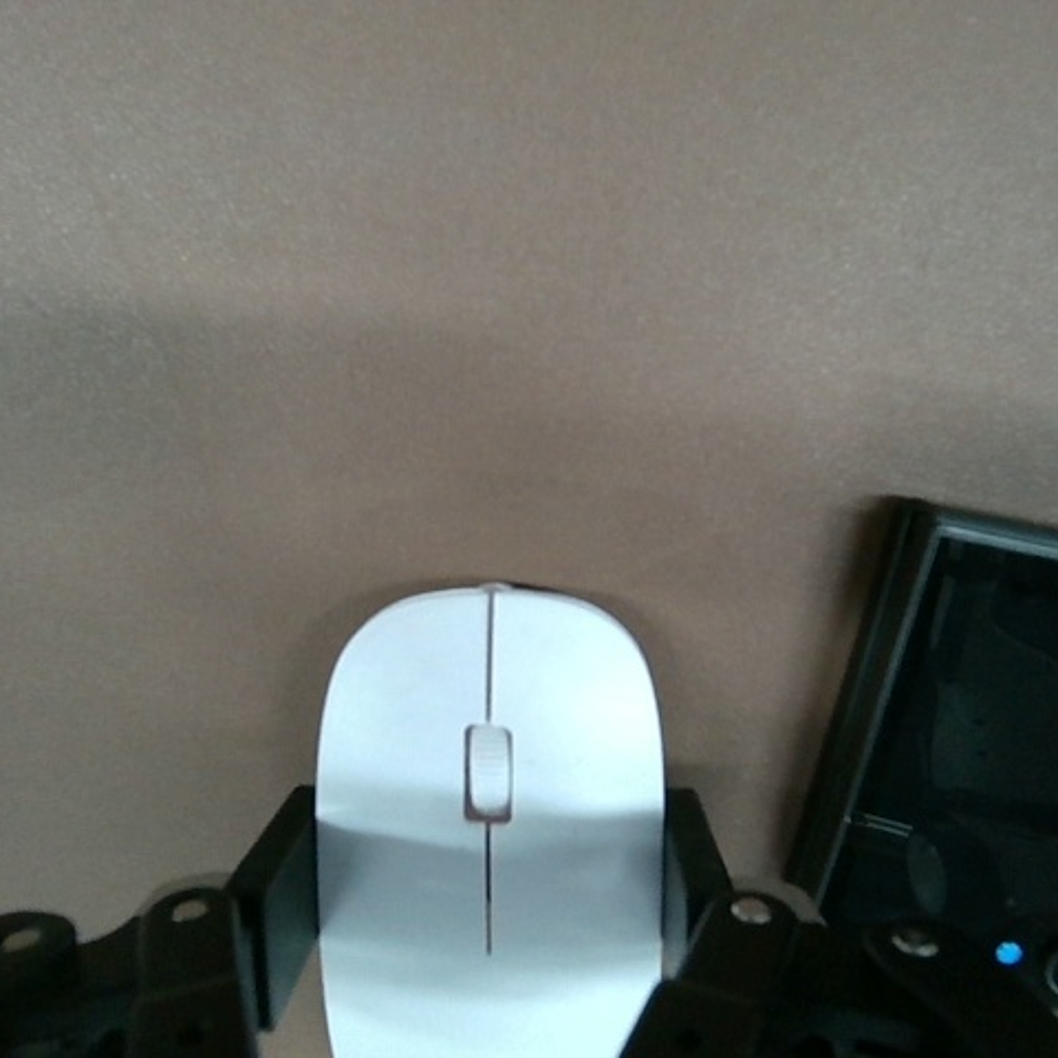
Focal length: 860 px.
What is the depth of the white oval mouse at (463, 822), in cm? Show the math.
Real span ≈ 5.7 cm
Endpoints: (318, 822), (662, 822)
Apparent span = 662 − 318 = 344 px
Distance from the camera = focal length × real span / apparent span = 860 × 5.7 / 344 = 14.2 cm
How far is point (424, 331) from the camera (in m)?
0.137
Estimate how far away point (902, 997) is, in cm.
10.1
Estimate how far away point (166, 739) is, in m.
0.152
